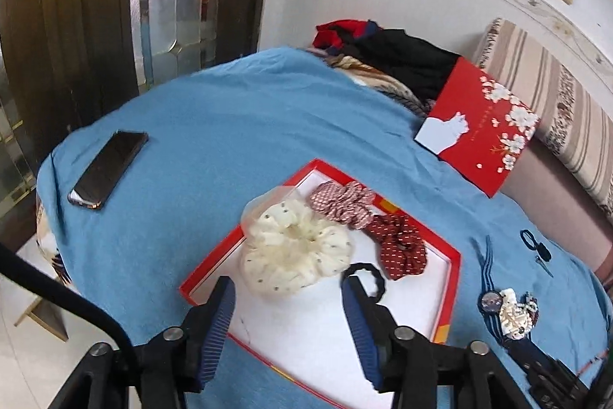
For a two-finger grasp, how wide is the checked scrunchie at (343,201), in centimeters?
8.0 cm.
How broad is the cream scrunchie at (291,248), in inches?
4.5 in.
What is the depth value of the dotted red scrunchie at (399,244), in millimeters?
302 mm.
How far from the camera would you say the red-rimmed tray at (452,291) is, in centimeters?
28.3 cm.
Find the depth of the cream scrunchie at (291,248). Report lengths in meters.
0.270 m.
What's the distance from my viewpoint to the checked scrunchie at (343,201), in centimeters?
32.0 cm.
